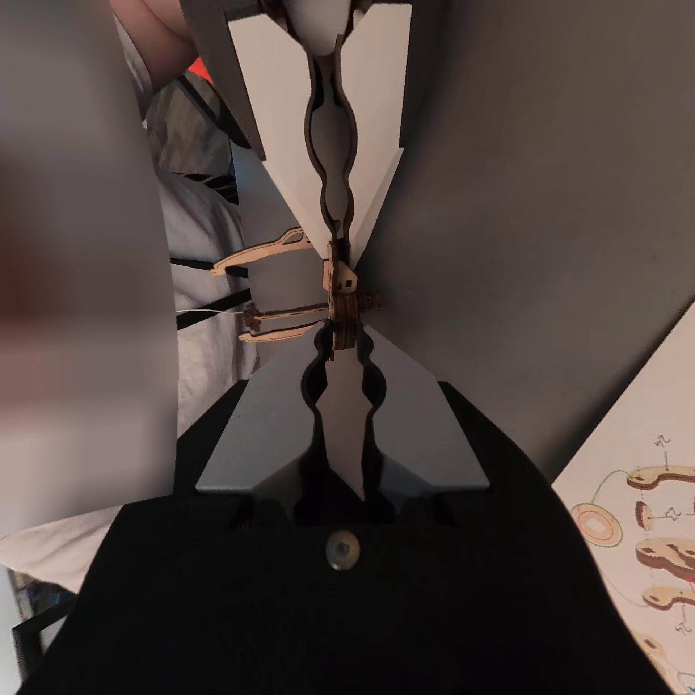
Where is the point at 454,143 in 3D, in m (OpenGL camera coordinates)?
(0.051, 0.097, -0.138)

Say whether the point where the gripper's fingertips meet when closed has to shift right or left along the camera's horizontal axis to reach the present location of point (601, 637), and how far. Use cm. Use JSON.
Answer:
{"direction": "right", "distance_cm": 4.0}

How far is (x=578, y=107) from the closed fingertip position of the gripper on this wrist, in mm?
121

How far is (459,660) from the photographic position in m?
0.039

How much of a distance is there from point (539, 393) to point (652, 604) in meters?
0.076

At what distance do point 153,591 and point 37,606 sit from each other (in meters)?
5.321

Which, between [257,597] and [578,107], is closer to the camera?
[257,597]

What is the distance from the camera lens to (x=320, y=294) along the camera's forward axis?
0.791 ft

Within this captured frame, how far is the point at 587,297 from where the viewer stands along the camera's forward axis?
0.361 ft

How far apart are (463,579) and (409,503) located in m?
0.015

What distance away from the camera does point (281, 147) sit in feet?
0.398

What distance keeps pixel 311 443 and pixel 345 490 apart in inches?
8.08

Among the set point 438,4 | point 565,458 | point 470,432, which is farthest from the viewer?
point 565,458

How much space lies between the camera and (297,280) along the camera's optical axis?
265 mm

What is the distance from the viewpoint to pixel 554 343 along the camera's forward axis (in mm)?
121

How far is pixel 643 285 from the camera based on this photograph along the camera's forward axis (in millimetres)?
98

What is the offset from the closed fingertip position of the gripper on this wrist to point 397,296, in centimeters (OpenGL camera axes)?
(3.2, 1.8, -2.6)

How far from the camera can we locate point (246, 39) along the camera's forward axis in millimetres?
101

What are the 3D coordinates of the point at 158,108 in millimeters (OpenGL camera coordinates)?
(-1813, 2292, -2800)

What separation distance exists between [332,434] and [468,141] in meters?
0.228

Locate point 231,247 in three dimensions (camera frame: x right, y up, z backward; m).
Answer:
(-0.149, 0.129, -0.375)

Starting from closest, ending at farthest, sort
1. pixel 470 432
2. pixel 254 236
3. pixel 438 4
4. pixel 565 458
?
pixel 470 432 → pixel 438 4 → pixel 565 458 → pixel 254 236

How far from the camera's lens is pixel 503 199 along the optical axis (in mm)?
126

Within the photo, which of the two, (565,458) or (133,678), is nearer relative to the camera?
(133,678)

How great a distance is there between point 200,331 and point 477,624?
35.1 centimetres

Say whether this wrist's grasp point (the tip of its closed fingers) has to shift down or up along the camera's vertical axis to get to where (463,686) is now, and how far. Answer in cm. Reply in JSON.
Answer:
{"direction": "down", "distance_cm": 5.7}

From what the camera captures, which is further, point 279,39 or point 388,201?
point 388,201
